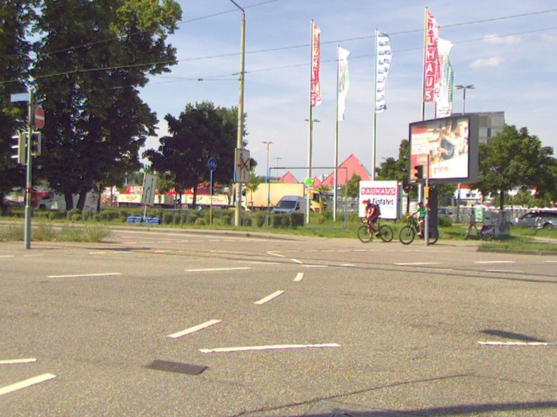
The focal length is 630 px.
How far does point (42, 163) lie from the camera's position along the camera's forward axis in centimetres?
4426

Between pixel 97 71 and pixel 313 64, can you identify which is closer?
pixel 313 64

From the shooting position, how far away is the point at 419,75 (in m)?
36.3

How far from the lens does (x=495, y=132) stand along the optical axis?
46.9 meters

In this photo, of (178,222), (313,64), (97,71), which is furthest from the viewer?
(97,71)

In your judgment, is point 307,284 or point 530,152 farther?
point 530,152

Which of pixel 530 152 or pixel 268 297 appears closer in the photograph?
pixel 268 297

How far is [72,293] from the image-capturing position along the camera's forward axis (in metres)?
8.88

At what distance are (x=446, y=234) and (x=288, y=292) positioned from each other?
21114mm

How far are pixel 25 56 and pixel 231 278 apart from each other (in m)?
35.5

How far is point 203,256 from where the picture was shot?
49.1 ft

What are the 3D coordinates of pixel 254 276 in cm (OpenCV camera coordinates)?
(-46, 119, 1165)

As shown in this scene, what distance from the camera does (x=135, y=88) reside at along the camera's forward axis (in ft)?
155

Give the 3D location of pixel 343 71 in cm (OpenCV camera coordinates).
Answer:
(422, -894, 4382)

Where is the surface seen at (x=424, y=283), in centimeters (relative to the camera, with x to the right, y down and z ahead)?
(248, 125, 1160)

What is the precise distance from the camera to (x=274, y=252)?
55.0 feet

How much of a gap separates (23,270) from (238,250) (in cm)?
671

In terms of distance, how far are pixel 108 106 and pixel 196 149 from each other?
875cm

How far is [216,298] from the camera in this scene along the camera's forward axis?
29.4ft

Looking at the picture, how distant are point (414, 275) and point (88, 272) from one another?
6.25 meters

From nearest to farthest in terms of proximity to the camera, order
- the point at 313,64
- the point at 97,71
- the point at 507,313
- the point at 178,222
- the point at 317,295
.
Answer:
the point at 507,313 → the point at 317,295 → the point at 178,222 → the point at 313,64 → the point at 97,71

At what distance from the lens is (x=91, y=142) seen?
46.0 metres

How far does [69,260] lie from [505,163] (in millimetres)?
38512
